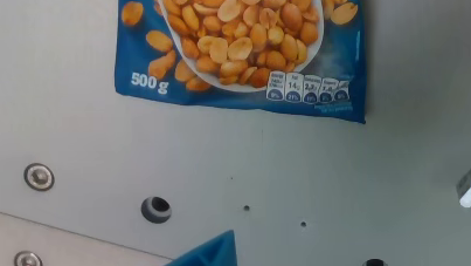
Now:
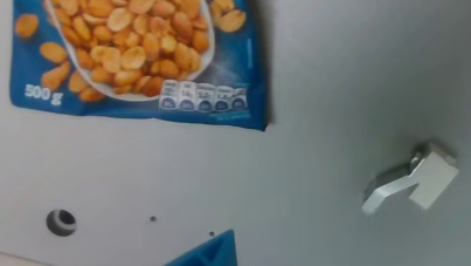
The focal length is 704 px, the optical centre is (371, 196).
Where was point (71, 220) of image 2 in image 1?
[165, 208]
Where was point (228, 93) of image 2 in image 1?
[333, 85]
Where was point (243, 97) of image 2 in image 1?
[346, 90]
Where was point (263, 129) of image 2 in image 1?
[362, 121]
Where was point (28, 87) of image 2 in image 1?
[134, 75]
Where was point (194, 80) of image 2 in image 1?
[301, 72]
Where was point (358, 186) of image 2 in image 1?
[452, 180]
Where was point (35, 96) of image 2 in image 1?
[141, 84]
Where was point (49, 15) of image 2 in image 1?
[157, 4]
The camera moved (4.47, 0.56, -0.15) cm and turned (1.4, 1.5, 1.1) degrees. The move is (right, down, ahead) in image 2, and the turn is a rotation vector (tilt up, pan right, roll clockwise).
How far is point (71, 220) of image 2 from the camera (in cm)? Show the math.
Match in image 1: (165, 208)
Lens distortion: small
With the camera's turn undone = (165, 208) rotated by (-1.4, -1.5, -1.1) degrees = (145, 230)
Parallax in x = 145 - 71 = 74 px
Pixels from centre = 145 - 371 = -226 px
Depth = (focal length * move right - pixels from centre * move ahead) / parallax = (704 * 4.47 - (-226) * (-0.15)) / 74 = (3146.88 - 33.9) / 74 = 3112.98 / 74 = 42.1 cm
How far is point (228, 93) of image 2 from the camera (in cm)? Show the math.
Match in image 1: (333, 85)
Lens distortion: small
With the camera's turn undone = (333, 85) rotated by (-1.4, -1.5, -1.1) degrees = (313, 103)
Parallax in x = 313 - 228 = 85 px
Pixels from centre = 313 - 371 = -58 px
Depth = (focal length * move right - pixels from centre * move ahead) / parallax = (704 * 4.47 - (-58) * (-0.15)) / 85 = (3146.88 - 8.7) / 85 = 3138.18 / 85 = 36.9 cm
